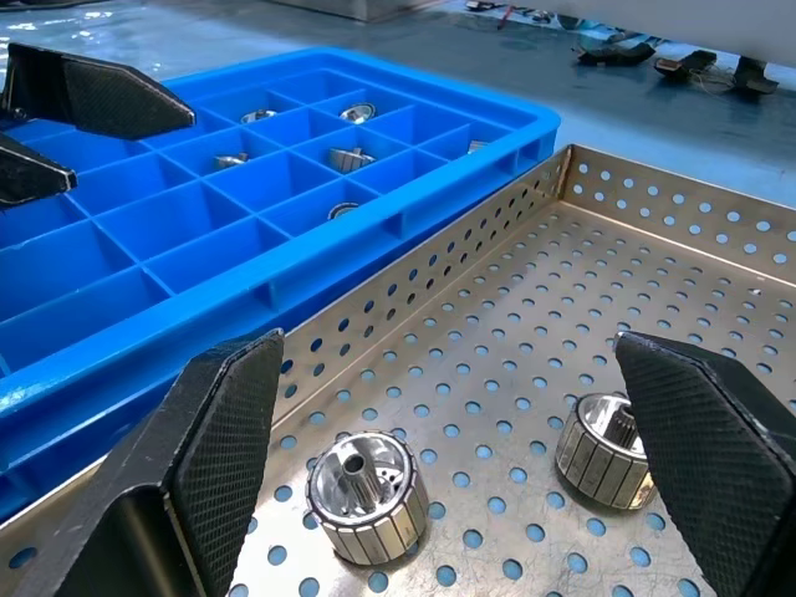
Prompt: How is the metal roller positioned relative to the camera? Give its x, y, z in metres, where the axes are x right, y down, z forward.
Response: (-0.008, 0.058, 0.150)

